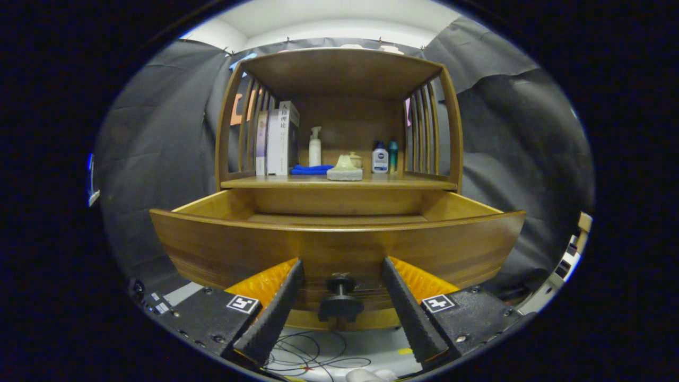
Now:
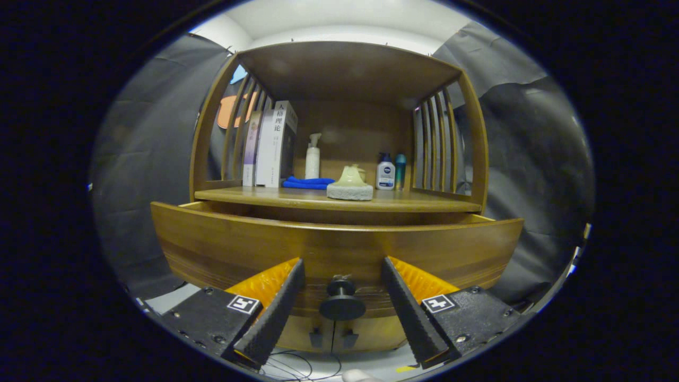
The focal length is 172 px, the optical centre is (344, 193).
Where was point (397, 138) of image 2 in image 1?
[390, 127]
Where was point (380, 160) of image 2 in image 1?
[374, 147]
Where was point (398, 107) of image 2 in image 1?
[389, 99]
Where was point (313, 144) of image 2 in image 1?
[314, 136]
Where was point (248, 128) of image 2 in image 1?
[257, 126]
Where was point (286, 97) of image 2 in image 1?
[288, 96]
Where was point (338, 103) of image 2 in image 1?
[335, 98]
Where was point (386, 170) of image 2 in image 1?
[380, 155]
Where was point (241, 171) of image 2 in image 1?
[254, 163]
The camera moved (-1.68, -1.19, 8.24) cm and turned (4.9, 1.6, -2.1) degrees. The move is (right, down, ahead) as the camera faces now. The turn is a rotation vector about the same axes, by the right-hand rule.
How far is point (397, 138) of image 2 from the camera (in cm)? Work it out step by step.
In image 1: (390, 127)
Lens distortion: too large to triangulate
Depth ~ 57.5 cm
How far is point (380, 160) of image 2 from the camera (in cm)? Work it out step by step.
In image 1: (374, 147)
Lens distortion: too large to triangulate
Depth ~ 57.2 cm
